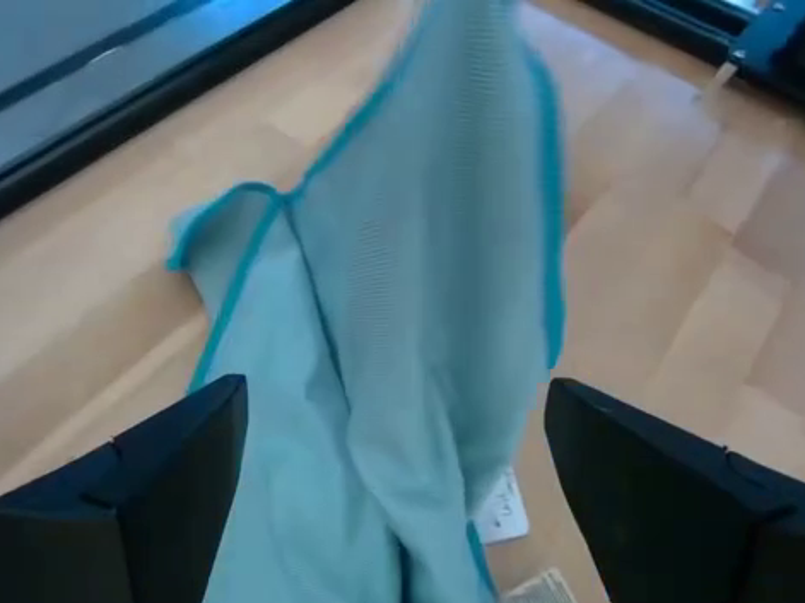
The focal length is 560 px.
[request] wrist view, how much up or down to line the jaws with the light blue towel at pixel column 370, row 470?
[1] down 4.1 inches [2] up 4.1 inches
[reply] 1
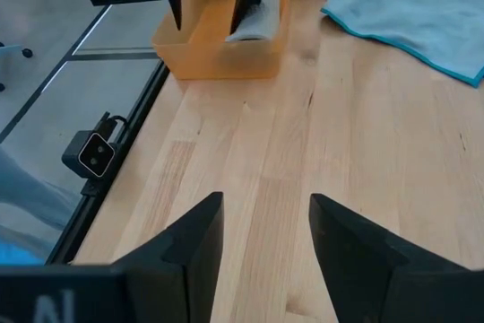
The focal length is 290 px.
[request] wrist view, how much up or down to line the jaws with the light blue towel at pixel column 464, row 35?
[1] down 3.1 inches [2] up 3.1 inches
[reply] 2
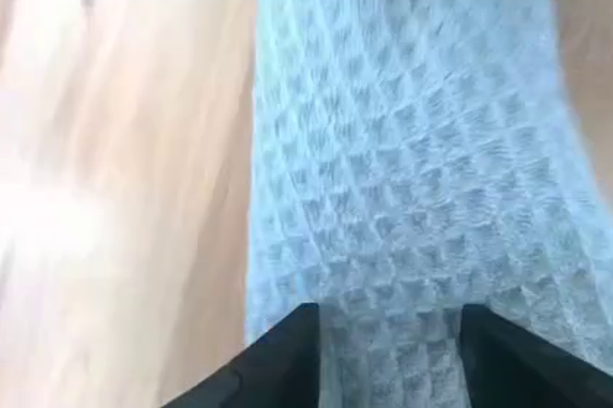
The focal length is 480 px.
[request] wrist view, how much up or down to line the jaws with the grey waffle towel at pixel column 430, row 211?
[1] up 1.0 inches [2] down 1.0 inches
[reply] 1
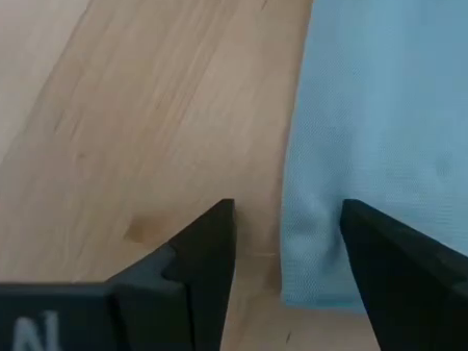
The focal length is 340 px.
[request] wrist view, how much up or down to line the jaws with the blue-teal towel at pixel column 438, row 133?
[1] up 1.0 inches [2] down 1.0 inches
[reply] 1
